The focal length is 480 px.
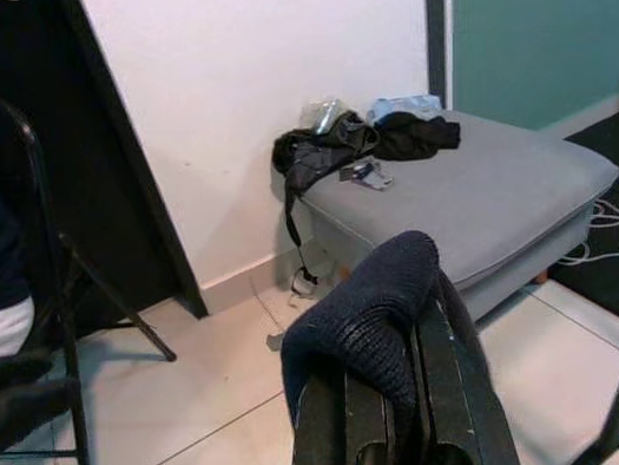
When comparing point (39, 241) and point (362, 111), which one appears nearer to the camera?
point (39, 241)

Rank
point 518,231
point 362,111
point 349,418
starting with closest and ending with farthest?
point 349,418
point 518,231
point 362,111

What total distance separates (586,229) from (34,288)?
3.742 feet

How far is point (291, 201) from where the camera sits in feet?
3.717

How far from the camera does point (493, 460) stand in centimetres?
6.5

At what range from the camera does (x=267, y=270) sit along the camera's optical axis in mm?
1337

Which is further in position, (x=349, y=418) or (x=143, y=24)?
(x=143, y=24)

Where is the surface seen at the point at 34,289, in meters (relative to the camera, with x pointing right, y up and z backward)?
(-0.521, -0.108, -0.937)

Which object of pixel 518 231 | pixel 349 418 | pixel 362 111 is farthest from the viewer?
pixel 362 111

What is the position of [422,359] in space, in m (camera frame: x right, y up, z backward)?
(0.018, -0.020, -0.076)

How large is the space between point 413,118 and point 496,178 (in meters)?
0.276

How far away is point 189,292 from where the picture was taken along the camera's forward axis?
1.261 m

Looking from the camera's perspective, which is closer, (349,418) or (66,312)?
(349,418)

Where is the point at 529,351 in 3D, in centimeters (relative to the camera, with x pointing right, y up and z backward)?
(46.6, -25.0, -98.5)

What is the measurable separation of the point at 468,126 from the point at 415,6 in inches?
14.01

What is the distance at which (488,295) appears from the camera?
0.901 m

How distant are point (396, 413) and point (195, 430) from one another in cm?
107.0

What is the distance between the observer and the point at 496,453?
0.066 metres

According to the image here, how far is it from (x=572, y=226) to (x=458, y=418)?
3.379 feet

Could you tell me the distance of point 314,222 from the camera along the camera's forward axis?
1.154m

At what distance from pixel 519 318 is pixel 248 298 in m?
0.704

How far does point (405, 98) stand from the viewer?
1.261 meters

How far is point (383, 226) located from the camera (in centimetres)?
90.5
